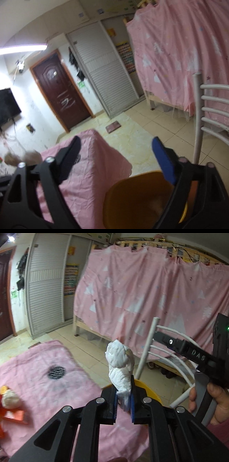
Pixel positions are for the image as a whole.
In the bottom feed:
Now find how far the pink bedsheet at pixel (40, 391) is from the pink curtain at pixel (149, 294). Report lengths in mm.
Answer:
Around 1172 mm
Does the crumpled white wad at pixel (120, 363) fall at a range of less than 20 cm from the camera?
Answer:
Yep
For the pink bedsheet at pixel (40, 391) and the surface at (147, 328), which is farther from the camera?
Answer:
The surface at (147, 328)
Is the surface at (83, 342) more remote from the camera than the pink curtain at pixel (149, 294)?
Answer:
Yep
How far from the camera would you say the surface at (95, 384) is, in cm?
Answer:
Around 24.8 cm
